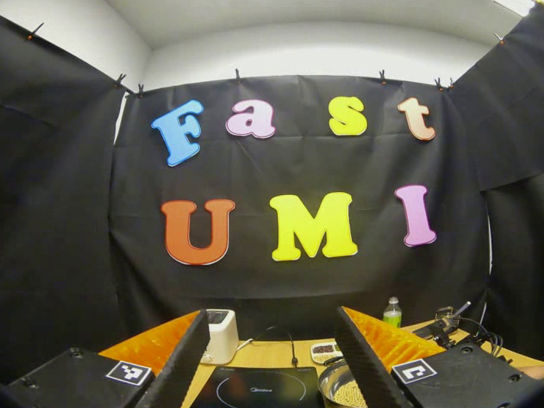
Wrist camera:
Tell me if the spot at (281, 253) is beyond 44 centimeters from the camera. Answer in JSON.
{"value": true}
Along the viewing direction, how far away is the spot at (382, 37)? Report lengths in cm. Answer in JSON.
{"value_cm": 140.2}
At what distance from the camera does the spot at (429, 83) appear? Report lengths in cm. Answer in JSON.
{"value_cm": 111.8}
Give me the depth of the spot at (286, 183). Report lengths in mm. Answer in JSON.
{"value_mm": 1046}
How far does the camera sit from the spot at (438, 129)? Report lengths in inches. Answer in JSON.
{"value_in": 39.6}
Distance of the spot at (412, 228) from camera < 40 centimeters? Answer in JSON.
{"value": false}
